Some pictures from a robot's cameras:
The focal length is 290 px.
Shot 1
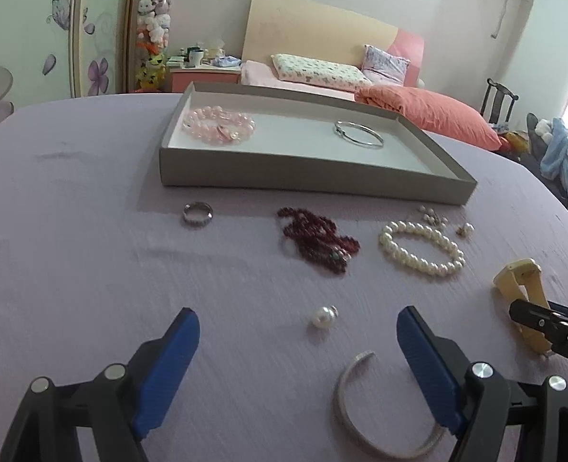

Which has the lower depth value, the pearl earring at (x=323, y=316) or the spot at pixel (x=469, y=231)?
The nearer one is the pearl earring at (x=323, y=316).
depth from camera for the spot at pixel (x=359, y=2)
172.3 cm, roughly.
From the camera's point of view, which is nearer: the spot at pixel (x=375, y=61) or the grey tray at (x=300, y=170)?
Going with the grey tray at (x=300, y=170).
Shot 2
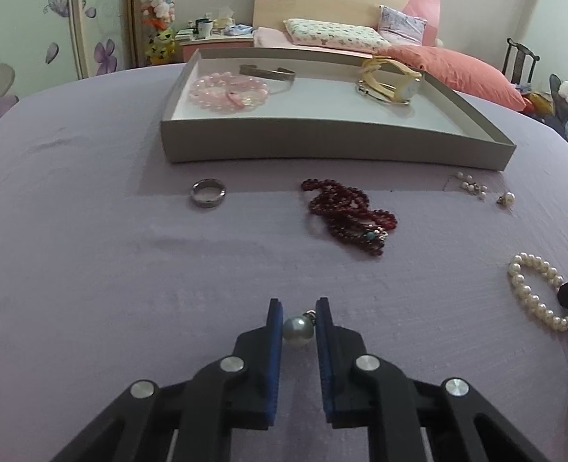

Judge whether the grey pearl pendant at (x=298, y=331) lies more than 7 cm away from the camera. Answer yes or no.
yes
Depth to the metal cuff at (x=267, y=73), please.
It's roughly 28.3 cm from the lens.
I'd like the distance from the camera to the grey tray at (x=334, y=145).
Maybe 20.6 cm.
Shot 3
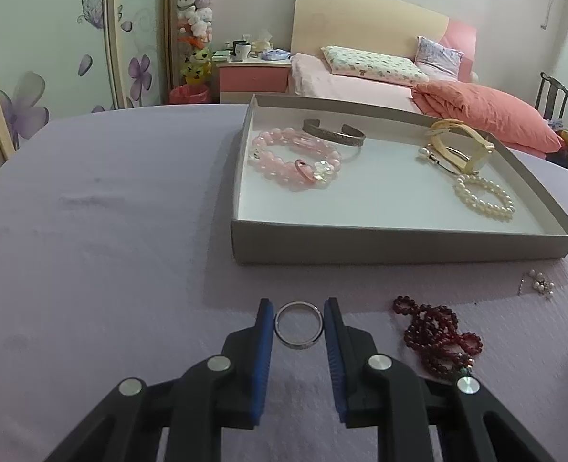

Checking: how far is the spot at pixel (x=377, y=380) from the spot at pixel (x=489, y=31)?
I'd say 290.1 cm.
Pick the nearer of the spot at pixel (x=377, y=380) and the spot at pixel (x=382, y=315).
the spot at pixel (x=377, y=380)
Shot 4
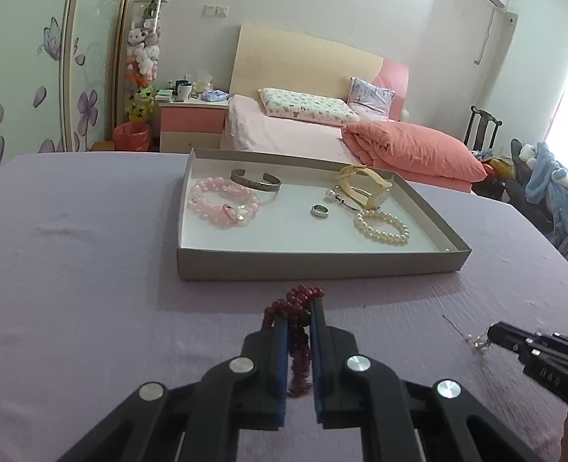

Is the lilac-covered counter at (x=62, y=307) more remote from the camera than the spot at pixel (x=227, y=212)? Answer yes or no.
no
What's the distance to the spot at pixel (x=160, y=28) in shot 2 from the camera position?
149.4 cm from the camera.
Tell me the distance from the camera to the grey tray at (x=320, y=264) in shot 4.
That's 25.4 cm.
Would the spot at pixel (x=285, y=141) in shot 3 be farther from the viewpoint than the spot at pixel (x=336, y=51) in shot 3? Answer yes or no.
no
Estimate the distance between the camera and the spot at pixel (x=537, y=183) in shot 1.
Around 52.0 cm.
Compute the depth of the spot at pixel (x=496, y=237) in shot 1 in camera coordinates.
Approximately 27.1 cm.
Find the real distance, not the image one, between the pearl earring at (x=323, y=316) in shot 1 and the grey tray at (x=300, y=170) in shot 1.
Around 12.5 cm.
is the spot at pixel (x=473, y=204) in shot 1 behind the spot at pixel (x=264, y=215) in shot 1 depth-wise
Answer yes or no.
yes
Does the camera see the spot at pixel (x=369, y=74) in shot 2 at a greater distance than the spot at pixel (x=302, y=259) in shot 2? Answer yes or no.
yes
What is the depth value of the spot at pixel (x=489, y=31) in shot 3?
About 160.1 cm from the camera.
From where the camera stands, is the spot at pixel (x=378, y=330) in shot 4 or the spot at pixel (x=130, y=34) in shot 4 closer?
Should be the spot at pixel (x=378, y=330) in shot 4.
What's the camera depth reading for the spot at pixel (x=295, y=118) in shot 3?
It's about 30.8 cm away.
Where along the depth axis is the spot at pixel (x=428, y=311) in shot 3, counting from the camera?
It's about 14.9 cm away.
